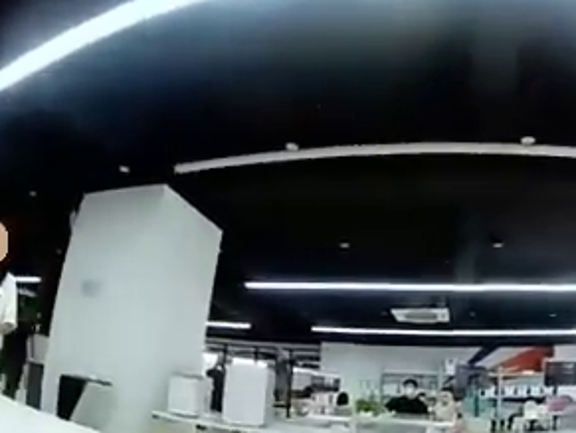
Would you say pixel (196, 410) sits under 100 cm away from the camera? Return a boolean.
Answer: False
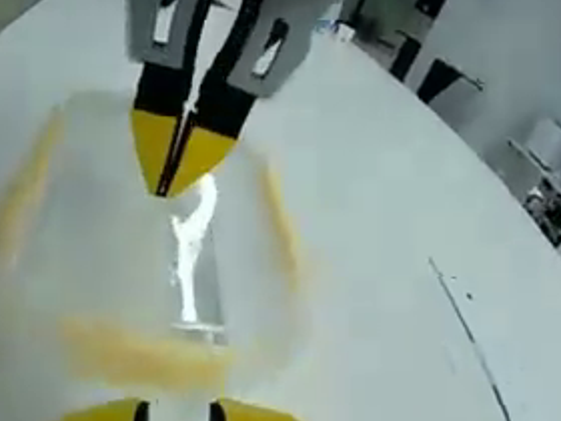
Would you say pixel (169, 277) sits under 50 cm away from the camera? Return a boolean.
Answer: True
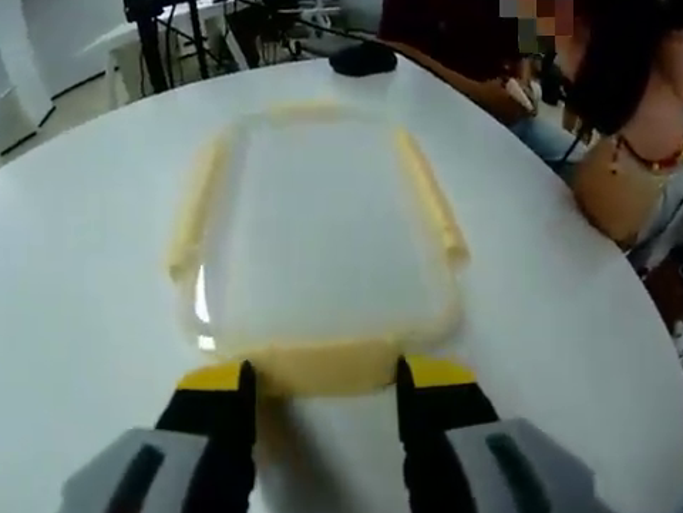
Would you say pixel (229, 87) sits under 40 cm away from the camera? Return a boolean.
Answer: True
